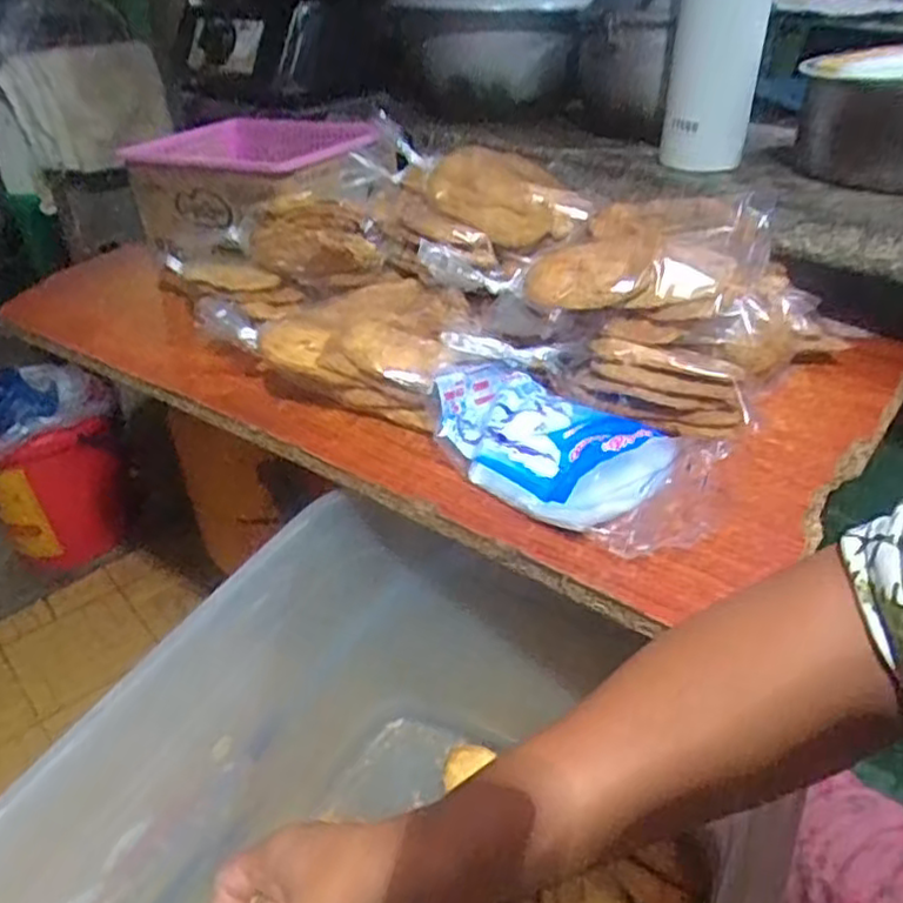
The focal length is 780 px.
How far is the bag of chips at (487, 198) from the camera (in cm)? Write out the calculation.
Edges: (419, 160), (556, 241)
True span: about 13.4 cm
Span in pixels = sqrt((556 - 419)^2 + (241 - 160)^2) = 159 px
Depth = focal length * true span / span in pixels = 780 * 13.4 / 159 = 65.7 cm
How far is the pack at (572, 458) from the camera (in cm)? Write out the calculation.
Edges: (435, 381), (666, 482)
True span: about 15.8 cm
Span in pixels = sqrt((666 - 435)^2 + (482 - 381)^2) = 252 px
Depth = focal length * true span / span in pixels = 780 * 15.8 / 252 = 48.9 cm
